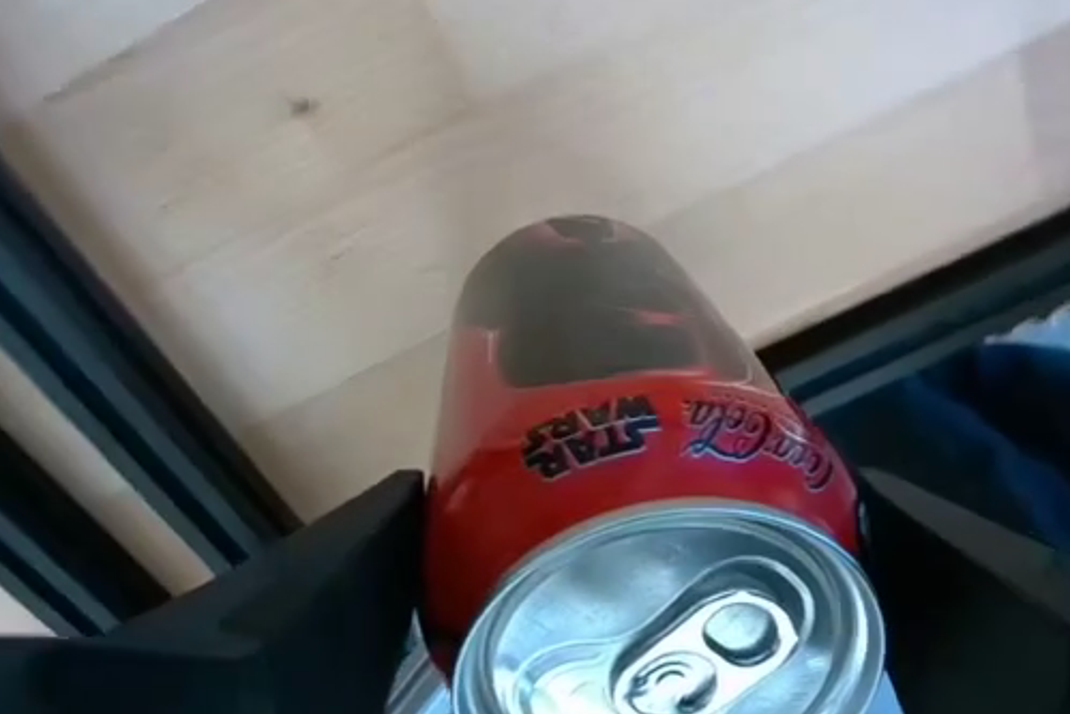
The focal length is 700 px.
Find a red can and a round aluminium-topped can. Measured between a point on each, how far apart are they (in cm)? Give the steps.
Red can: at (618, 410), depth ~ 8.2 cm
Round aluminium-topped can: at (674, 640), depth ~ 8.1 cm
Difference across the image ~ 2.8 cm
Depth difference = 8.2 - 8.1 = 0.1 cm
Total distance = sqrt(difference across the image**2 + depth difference**2) = sqrt(2.8**2 + 0.1**2) = 2.8 cm
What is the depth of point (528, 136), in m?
0.17
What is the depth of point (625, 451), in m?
0.08
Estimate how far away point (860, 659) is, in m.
0.08
